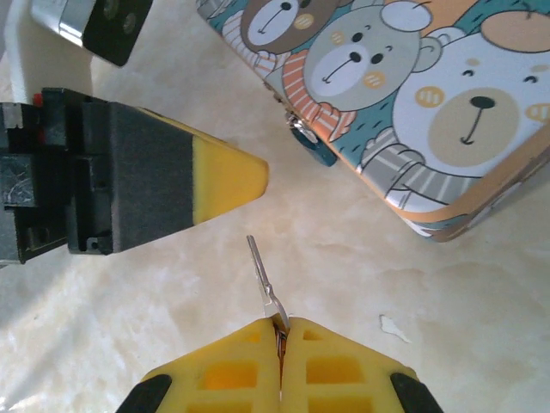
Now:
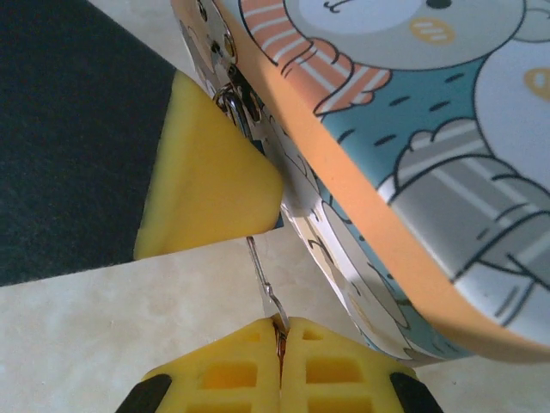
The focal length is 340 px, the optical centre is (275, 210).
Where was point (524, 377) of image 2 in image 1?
[540, 230]
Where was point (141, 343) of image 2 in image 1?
[274, 251]
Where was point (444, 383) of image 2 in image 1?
[479, 243]
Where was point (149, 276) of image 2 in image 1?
[270, 210]
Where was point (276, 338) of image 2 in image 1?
on the gripper
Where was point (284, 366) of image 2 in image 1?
on the gripper
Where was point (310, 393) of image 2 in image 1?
on the gripper
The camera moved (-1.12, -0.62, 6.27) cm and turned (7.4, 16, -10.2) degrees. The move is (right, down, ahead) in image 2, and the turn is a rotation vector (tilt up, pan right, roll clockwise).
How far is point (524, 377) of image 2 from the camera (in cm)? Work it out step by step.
Match in image 1: (540, 230)
Lens distortion: small
Without the rotation = (540, 230) rotated by (-7.4, -16, 10.2) degrees = (406, 301)
Shift in x = 406 - 524 = -118 px
Pixels from centre = 406 - 275 = 131 px
Depth = (focal length × move right - pixels from centre × move ahead) / shift = (340 × (-1.12) - 131 × 6.27) / (-118) = (-380.8 - 821.37) / (-118) = -1202.17 / (-118) = 10.2 cm
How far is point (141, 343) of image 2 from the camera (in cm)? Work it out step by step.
Match in image 1: (274, 251)
Lens distortion: small
Without the rotation = (274, 251) rotated by (-7.4, -16, 10.2) degrees = (163, 290)
Shift in y = 290 - 343 = -53 px
Pixels from centre = 290 - 210 = 80 px
Depth = (focal length × move down - pixels from centre × move ahead) / shift = (340 × (-0.62) - 80 × 6.27) / (-53) = (-210.8 - 501.6) / (-53) = -712.4 / (-53) = 13.4 cm
